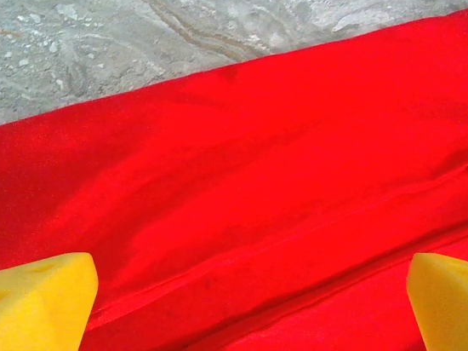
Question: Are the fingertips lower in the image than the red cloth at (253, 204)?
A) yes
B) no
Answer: A

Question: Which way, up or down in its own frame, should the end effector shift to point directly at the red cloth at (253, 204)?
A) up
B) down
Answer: B

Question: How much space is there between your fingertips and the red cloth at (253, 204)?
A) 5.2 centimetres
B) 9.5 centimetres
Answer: B

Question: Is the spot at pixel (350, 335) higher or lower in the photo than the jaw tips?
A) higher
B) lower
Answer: B

